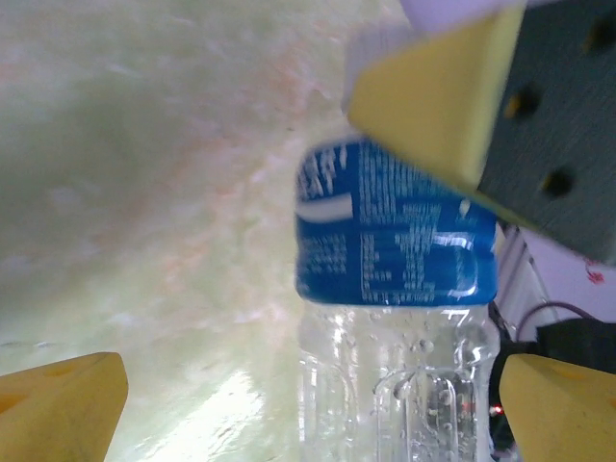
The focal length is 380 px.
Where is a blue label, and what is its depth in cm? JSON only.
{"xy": [388, 236], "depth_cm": 9.9}
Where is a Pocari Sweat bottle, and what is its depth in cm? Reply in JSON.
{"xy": [397, 265], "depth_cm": 9.8}
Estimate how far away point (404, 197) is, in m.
0.10
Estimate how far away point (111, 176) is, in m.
0.20
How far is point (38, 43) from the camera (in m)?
0.20
